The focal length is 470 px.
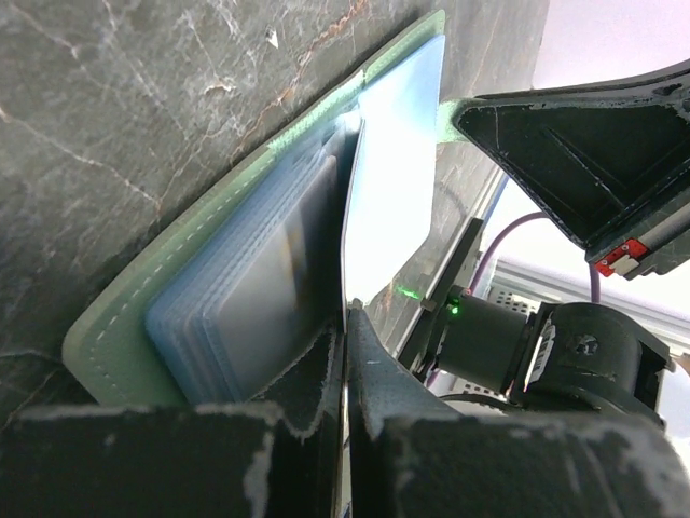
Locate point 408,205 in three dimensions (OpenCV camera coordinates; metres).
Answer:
(0.026, -0.022, 0.195)

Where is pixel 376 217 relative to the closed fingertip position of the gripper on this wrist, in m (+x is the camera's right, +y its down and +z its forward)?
(0.012, -0.035, 0.026)

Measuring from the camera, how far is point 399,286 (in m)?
0.253

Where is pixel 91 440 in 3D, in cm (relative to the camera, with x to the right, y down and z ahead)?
(-1.8, 1.3, 3.2)

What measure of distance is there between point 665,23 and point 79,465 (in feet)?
1.715

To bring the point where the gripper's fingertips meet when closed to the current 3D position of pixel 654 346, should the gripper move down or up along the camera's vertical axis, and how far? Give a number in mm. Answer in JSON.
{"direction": "down", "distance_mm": 39}

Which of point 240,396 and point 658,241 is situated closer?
point 240,396

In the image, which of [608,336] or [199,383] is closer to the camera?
[199,383]

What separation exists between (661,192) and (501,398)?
0.649 ft

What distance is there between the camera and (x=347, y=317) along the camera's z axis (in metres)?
0.132

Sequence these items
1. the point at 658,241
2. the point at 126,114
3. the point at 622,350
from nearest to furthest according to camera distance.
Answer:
the point at 126,114
the point at 658,241
the point at 622,350

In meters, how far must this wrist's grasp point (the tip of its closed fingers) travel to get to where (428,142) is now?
0.086

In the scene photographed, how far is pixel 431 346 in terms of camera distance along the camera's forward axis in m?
0.338

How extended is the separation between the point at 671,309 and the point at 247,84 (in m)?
0.725

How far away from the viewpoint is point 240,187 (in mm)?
99

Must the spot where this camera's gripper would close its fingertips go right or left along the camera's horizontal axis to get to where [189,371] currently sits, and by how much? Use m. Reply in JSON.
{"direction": "left", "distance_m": 0.030}

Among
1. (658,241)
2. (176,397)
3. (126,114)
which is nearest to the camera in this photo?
(126,114)

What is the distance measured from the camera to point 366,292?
18.8 cm

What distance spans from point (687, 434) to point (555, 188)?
0.687 ft

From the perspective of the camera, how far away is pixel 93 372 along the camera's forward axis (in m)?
0.077

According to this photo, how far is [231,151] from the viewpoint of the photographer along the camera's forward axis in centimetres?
9.7

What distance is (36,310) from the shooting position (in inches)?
2.71

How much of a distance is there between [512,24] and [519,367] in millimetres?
227

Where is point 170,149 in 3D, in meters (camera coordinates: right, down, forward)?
(-0.030, -0.019, 0.082)

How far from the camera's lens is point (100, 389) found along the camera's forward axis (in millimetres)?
80

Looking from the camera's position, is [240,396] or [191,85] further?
[240,396]

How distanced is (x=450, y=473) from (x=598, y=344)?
30.4cm
